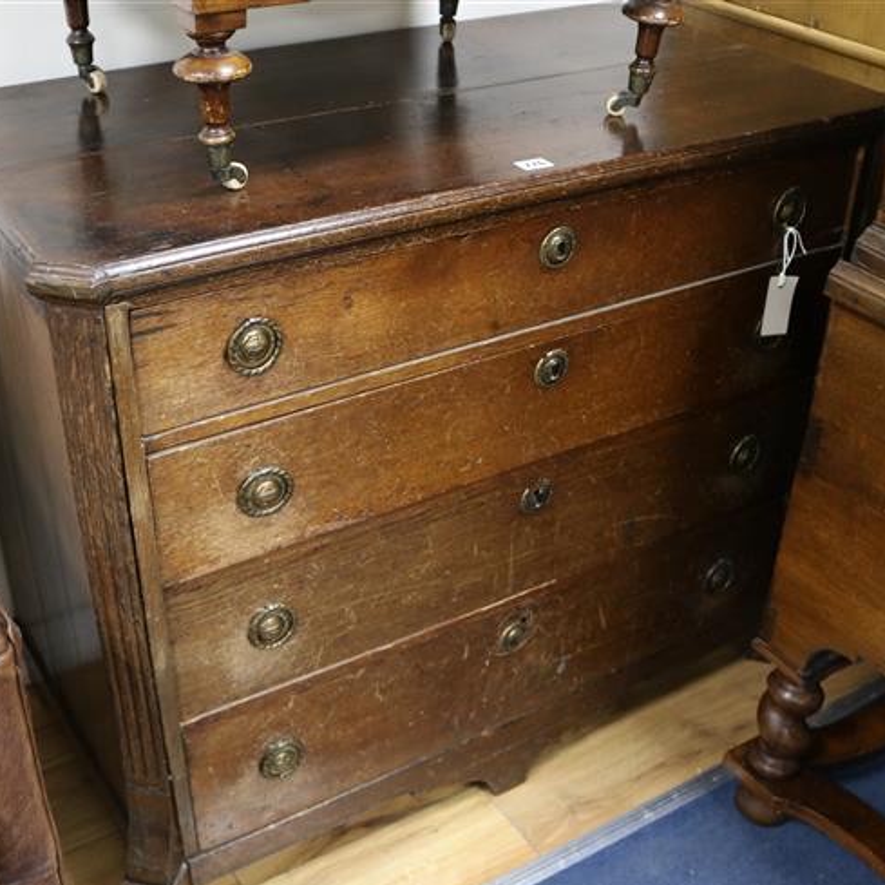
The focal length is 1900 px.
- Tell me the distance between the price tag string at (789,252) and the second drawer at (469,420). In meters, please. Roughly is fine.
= 0.4
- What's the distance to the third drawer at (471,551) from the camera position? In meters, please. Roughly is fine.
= 2.2
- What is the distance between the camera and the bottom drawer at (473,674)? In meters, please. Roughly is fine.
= 2.3
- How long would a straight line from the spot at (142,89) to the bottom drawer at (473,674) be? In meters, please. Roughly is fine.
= 0.8
